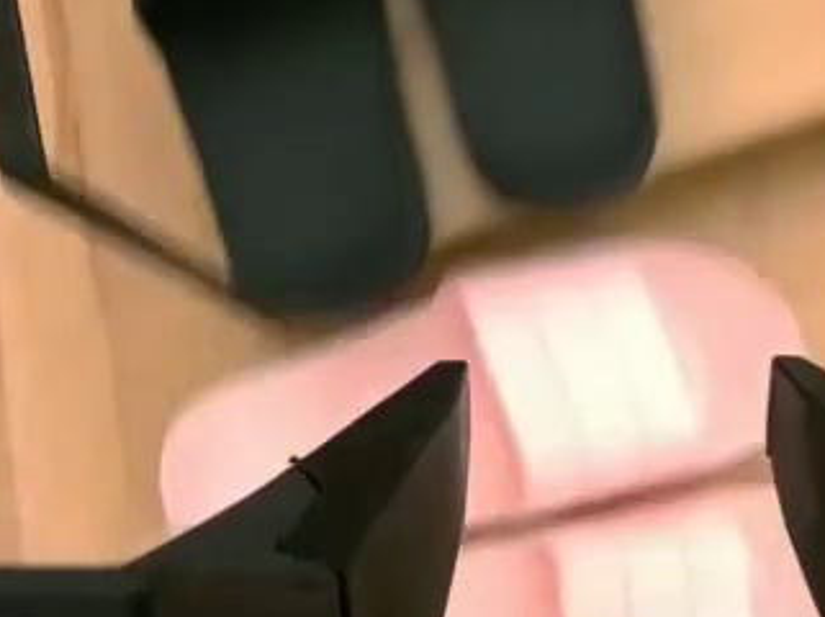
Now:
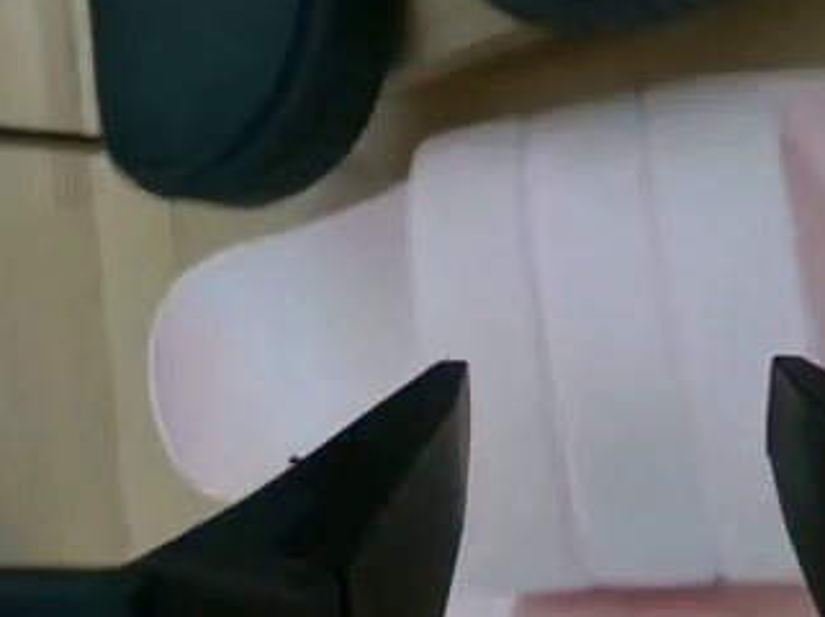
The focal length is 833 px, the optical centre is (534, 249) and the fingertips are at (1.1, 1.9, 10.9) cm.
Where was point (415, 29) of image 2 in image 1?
[431, 220]
